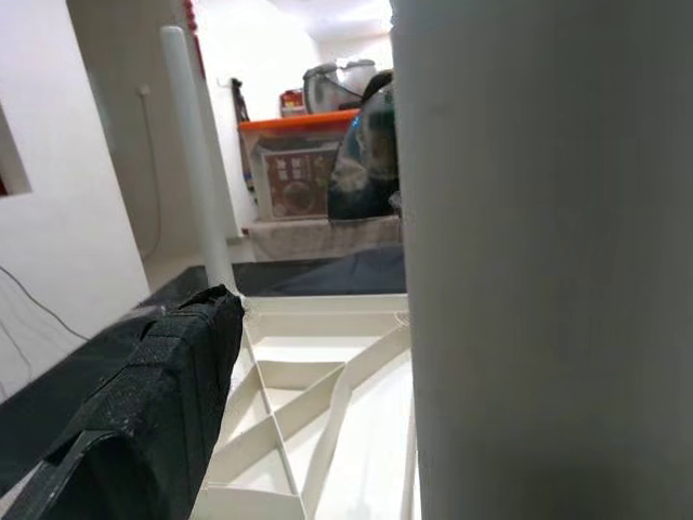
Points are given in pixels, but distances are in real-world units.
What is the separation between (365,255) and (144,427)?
2.589 feet

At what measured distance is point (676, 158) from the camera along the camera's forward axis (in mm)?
91

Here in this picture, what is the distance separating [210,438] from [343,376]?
1.058 feet

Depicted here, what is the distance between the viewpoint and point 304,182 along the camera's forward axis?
1.21 meters

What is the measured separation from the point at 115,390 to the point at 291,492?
0.26m

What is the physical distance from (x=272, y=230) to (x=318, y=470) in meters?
0.97

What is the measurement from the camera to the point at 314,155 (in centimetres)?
117.7

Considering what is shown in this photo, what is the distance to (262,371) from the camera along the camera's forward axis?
16.92 inches

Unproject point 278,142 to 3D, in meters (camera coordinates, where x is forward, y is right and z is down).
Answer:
(1.186, -0.189, -0.315)

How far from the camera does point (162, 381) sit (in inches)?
2.64

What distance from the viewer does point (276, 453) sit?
1.066 ft

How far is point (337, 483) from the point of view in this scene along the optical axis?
29.9 centimetres

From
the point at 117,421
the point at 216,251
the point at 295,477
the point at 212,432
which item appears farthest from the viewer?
the point at 216,251

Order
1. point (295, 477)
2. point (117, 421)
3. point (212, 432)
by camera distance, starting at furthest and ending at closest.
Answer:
point (295, 477) > point (212, 432) > point (117, 421)

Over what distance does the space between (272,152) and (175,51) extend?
0.72 metres

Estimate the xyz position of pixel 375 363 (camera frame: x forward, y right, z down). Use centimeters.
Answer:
(42.6, 2.6, 10.2)

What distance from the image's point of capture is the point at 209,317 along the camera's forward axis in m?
0.09

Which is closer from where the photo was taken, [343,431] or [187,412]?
[187,412]

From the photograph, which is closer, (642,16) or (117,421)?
(117,421)

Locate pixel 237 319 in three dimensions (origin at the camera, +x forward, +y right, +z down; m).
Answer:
(0.105, -0.026, 0.014)

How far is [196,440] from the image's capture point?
0.250ft

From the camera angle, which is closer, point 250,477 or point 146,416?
point 146,416
